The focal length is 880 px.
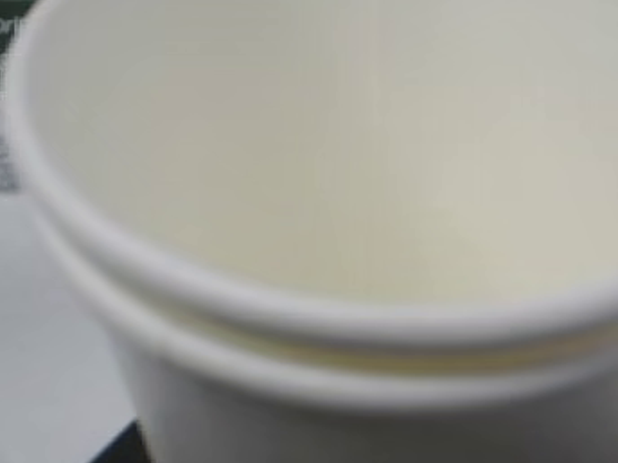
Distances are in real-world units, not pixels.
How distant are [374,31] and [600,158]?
0.035 metres

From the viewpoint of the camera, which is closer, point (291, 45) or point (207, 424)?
point (207, 424)

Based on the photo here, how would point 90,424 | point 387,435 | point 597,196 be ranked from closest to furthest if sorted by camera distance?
point 387,435 < point 597,196 < point 90,424

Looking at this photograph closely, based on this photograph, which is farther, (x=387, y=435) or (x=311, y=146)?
(x=311, y=146)

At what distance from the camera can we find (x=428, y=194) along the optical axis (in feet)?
0.429

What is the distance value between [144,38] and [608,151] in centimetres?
5.8

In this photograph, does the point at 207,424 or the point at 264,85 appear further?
the point at 264,85

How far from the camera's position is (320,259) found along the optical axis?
13.7cm

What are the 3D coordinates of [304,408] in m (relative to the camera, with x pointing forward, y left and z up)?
(0.069, 0.000, -0.014)

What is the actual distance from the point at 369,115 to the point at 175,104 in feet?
0.092

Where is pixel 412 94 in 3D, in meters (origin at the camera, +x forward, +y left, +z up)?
(0.123, -0.014, 0.019)

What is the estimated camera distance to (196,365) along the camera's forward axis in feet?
0.233

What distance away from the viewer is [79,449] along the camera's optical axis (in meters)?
0.164

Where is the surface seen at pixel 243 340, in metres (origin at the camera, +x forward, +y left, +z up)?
(0.068, 0.005, -0.008)

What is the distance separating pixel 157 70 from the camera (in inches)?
4.32

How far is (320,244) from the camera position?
136mm

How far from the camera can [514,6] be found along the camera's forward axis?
111mm

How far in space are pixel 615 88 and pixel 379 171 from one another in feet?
0.126

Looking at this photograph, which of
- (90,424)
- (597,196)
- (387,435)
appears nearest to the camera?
(387,435)

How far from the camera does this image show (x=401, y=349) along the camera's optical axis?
0.214ft

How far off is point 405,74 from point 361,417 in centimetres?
6.5

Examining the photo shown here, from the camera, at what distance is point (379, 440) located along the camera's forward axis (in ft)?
0.231

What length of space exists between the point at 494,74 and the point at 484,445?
59 mm
